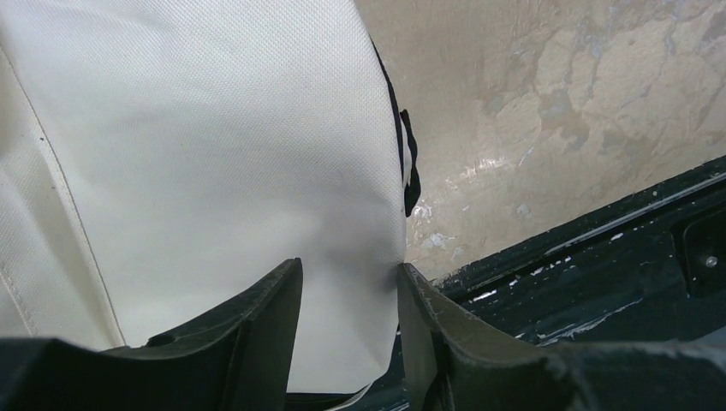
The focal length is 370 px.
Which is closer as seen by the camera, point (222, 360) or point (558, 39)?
point (222, 360)

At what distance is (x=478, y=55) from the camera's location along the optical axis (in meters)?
0.240

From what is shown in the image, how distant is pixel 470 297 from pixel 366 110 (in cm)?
20.2

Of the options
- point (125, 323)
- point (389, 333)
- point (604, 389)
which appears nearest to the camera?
point (604, 389)

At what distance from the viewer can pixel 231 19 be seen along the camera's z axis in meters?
0.126

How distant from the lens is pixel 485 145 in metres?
0.257

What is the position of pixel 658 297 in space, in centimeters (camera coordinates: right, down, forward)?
(24.1, 7.5, 30.2)

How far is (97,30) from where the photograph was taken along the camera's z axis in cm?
13.9

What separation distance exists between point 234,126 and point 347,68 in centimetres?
5.3

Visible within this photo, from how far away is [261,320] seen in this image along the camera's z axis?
92mm

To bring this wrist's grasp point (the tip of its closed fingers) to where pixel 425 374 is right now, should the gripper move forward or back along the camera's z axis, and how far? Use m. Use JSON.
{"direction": "back", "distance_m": 0.065}

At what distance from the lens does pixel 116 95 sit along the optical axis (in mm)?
151

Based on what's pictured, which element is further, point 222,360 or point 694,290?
point 694,290

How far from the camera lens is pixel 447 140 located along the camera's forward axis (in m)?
0.252

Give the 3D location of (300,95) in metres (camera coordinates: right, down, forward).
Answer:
(-0.024, -0.040, 0.134)

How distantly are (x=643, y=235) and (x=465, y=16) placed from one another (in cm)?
22.0

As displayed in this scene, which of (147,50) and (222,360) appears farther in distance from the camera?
(147,50)

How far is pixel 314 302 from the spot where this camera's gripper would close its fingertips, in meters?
0.053

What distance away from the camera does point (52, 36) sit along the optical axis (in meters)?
0.146

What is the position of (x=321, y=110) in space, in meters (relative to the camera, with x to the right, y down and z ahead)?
(-0.017, -0.035, 0.135)

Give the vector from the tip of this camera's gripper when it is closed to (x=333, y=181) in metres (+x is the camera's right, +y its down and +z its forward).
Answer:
(-0.007, -0.035, 0.005)

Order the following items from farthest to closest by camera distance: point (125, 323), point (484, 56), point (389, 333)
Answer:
1. point (484, 56)
2. point (125, 323)
3. point (389, 333)

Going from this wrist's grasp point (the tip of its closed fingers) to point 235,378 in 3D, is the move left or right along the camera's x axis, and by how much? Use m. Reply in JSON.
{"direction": "left", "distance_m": 0.019}

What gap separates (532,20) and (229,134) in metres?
0.208

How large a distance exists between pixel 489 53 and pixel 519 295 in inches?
7.11

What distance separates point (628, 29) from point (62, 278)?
0.373 m

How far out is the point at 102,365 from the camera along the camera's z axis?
0.040 meters
